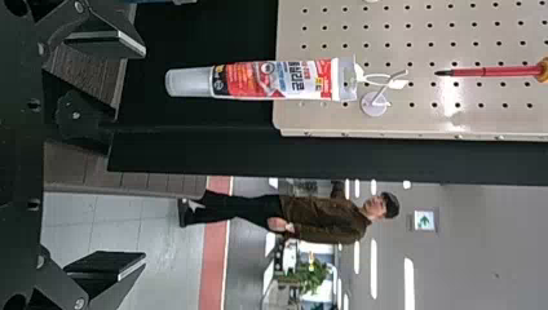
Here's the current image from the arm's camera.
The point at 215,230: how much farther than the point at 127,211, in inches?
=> 55.8 inches
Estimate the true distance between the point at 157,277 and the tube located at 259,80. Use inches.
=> 84.5 inches
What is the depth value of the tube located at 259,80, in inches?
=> 11.6 inches
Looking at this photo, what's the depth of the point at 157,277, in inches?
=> 79.1 inches
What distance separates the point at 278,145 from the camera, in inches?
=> 16.2 inches
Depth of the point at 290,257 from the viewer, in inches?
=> 223.5 inches
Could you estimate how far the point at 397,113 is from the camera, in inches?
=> 14.6 inches
